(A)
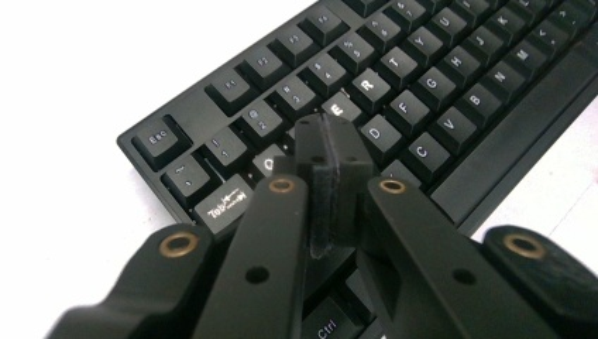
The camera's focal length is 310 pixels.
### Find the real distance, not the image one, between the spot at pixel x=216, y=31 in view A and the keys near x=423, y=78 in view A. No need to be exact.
approx 11cm

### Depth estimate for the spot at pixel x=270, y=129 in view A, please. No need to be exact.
It's about 13cm away.

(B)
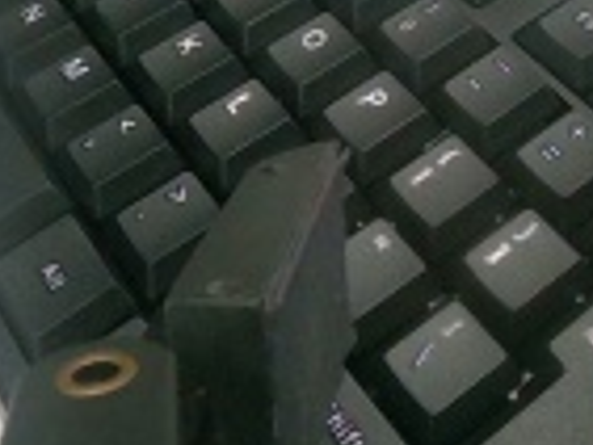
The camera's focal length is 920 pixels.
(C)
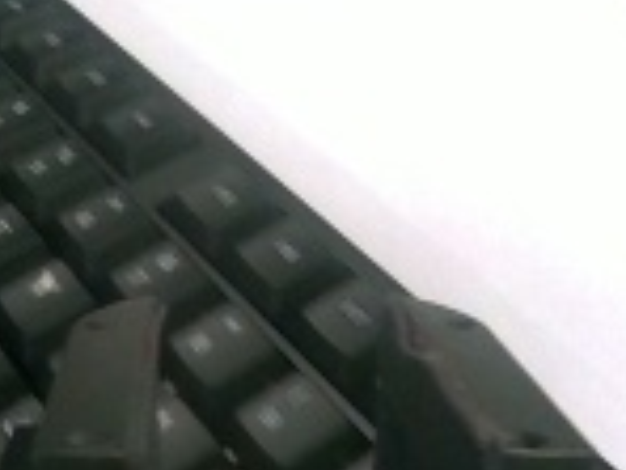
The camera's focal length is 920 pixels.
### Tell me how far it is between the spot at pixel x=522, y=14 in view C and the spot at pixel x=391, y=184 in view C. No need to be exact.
I get 8cm.

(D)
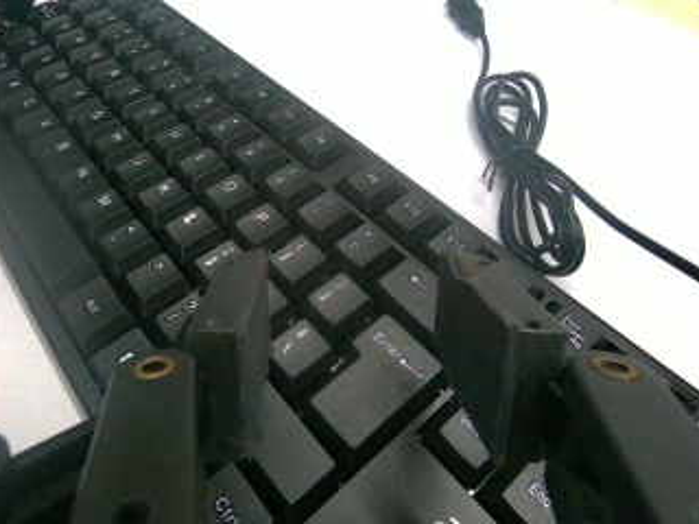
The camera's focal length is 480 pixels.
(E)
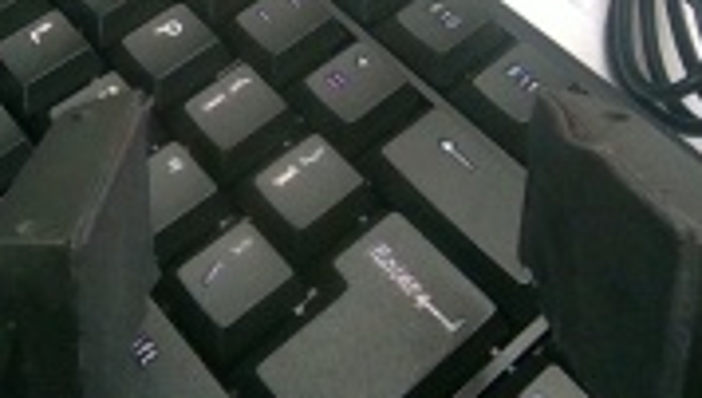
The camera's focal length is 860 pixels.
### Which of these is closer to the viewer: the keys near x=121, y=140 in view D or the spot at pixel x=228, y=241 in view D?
The spot at pixel x=228, y=241 in view D, by the look of it.

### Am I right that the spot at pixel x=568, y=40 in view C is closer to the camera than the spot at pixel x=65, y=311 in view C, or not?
no

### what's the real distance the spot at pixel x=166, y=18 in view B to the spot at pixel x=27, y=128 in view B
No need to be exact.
Looks like 3cm.

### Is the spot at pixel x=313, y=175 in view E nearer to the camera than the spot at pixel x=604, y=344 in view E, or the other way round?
The spot at pixel x=604, y=344 in view E sits closer.

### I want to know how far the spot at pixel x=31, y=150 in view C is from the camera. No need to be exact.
The spot at pixel x=31, y=150 in view C sits about 19cm away.

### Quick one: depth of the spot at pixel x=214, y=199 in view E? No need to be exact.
I'd estimate 14cm.

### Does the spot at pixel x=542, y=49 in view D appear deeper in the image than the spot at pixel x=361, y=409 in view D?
yes

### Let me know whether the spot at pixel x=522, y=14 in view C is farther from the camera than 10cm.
yes

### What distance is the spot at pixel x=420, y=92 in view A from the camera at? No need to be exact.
I'd estimate 14cm.

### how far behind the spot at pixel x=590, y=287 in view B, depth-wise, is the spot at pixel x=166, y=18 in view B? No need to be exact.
Roughly 4cm.

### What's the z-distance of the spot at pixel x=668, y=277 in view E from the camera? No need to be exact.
About 7cm from the camera.

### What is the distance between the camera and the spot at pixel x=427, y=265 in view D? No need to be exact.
About 15cm.

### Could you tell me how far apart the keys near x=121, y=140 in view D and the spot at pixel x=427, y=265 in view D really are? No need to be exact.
Straight line: 12cm.

